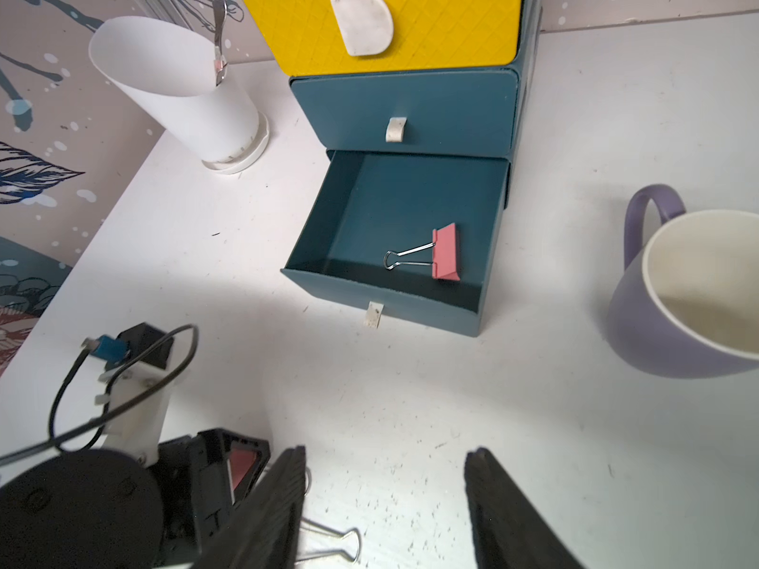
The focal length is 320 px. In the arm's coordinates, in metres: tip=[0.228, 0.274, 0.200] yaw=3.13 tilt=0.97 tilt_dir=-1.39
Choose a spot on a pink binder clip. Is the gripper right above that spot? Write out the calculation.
Pink binder clip: pixel (442, 263)
Going straight down, the gripper lands at: (445, 461)
Gap right in the image ≈ 0.013 m
Gap up in the image ≈ 0.159 m
Image right, in the arm's axes = (cos(yaw), sin(yaw)) = (cos(3.13), sin(3.13)) = (-1.000, 0.012)
Image up, in the arm's axes = (-sin(yaw), cos(yaw)) = (-0.012, -1.000)
Move = gap right * image right + gap up * image up = 0.013 * (-1.000, 0.012) + 0.159 * (-0.012, -1.000) = (-0.015, -0.159) m
Goal = tip + move = (0.228, 0.274) + (-0.015, -0.159) = (0.213, 0.115) m
Length of the move = sqrt((-0.015)^2 + (-0.159)^2) = 0.160 m
Lined up (within 0.02 m)? 0.160 >= 0.02, so no
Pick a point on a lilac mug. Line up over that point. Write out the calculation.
Lilac mug: pixel (724, 301)
Going straight down, the gripper lands at: (445, 461)
Gap right in the image ≈ 0.199 m
Gap up in the image ≈ 0.091 m
Image right, in the arm's axes = (cos(yaw), sin(yaw)) = (cos(3.13), sin(3.13)) = (-1.000, 0.012)
Image up, in the arm's axes = (-sin(yaw), cos(yaw)) = (-0.012, -1.000)
Move = gap right * image right + gap up * image up = 0.199 * (-1.000, 0.012) + 0.091 * (-0.012, -1.000) = (-0.200, -0.089) m
Goal = tip + move = (0.228, 0.274) + (-0.200, -0.089) = (0.028, 0.185) m
Length of the move = sqrt((-0.200)^2 + (-0.089)^2) = 0.219 m
Lined up already (within 0.02 m)? 0.219 >= 0.02, so no
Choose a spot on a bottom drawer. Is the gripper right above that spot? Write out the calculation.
Bottom drawer: pixel (388, 198)
Going straight down, the gripper lands at: (445, 461)
Gap right in the image ≈ -0.044 m
Gap up in the image ≈ 0.258 m
Image right, in the arm's axes = (cos(yaw), sin(yaw)) = (cos(3.13), sin(3.13)) = (-1.000, 0.012)
Image up, in the arm's axes = (-sin(yaw), cos(yaw)) = (-0.012, -1.000)
Move = gap right * image right + gap up * image up = -0.044 * (-1.000, 0.012) + 0.258 * (-0.012, -1.000) = (0.041, -0.259) m
Goal = tip + move = (0.228, 0.274) + (0.041, -0.259) = (0.269, 0.015) m
Length of the move = sqrt(0.041^2 + (-0.259)^2) = 0.262 m
Lined up (within 0.02 m)? 0.262 >= 0.02, so no
